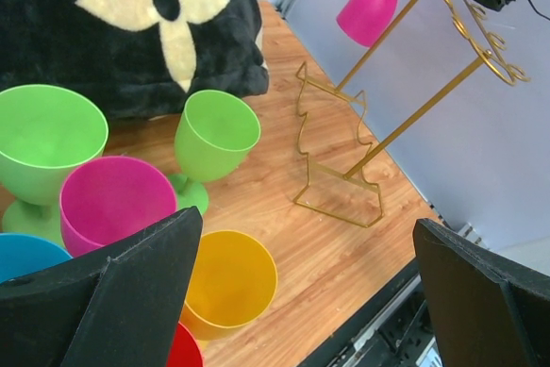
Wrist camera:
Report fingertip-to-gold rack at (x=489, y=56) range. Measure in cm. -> approx. 39.9 cm
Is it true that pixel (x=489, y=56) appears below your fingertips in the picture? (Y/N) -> N
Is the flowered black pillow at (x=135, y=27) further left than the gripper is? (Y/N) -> Y
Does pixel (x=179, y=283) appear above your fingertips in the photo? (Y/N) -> N
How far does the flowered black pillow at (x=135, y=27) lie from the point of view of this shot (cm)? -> approx. 36.6 cm
